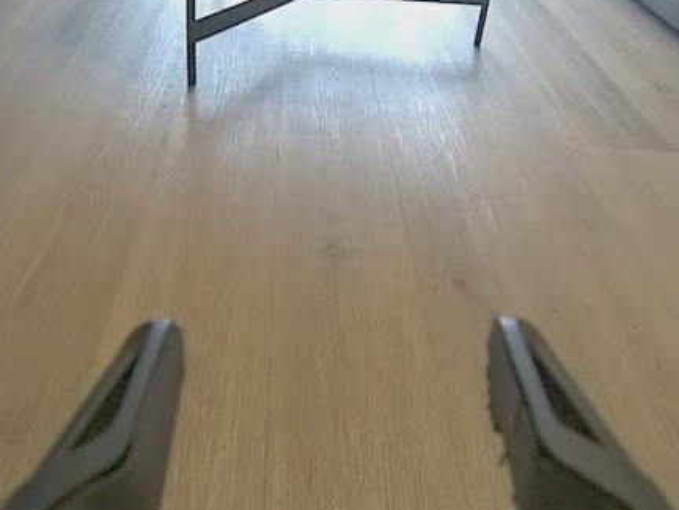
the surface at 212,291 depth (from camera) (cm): 93.4
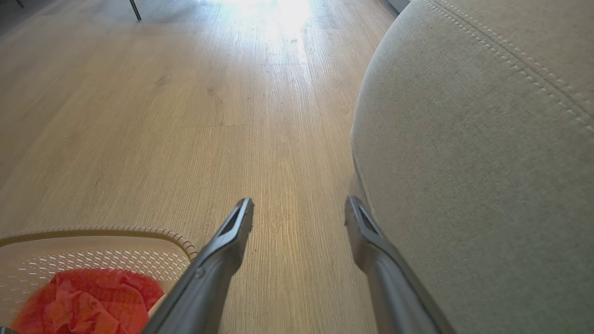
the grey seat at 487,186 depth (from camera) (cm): 13.6
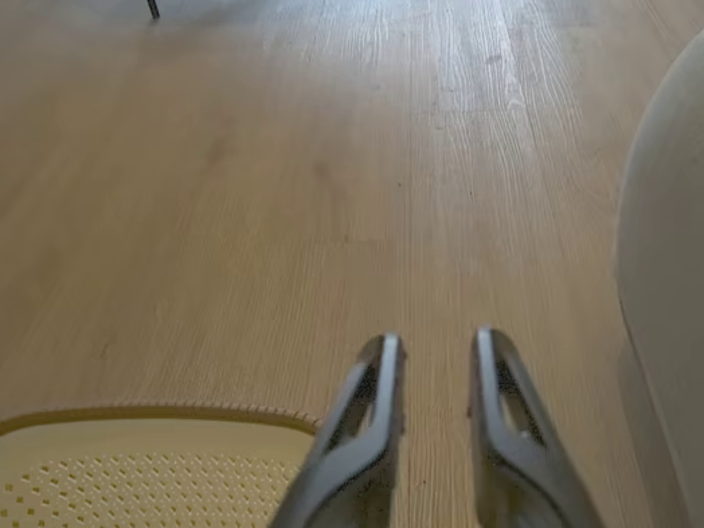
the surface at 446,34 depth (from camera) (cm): 120.2
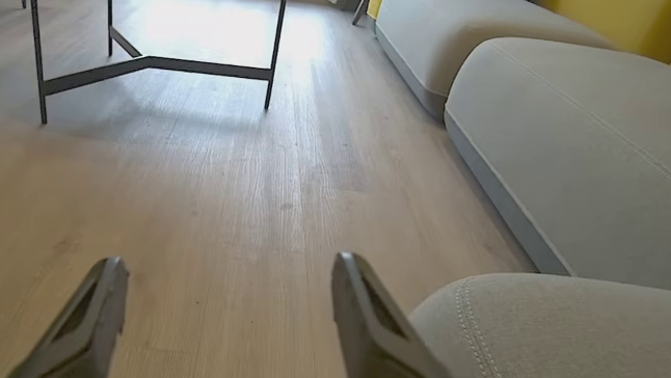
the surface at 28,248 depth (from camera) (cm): 85.7
